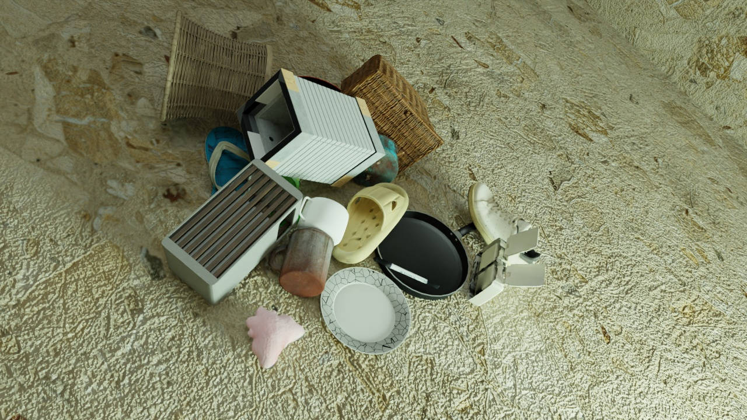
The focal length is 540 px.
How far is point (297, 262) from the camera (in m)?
0.981
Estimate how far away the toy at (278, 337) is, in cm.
93.0
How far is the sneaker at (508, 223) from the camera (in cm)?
126.0
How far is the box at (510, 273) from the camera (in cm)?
116.4
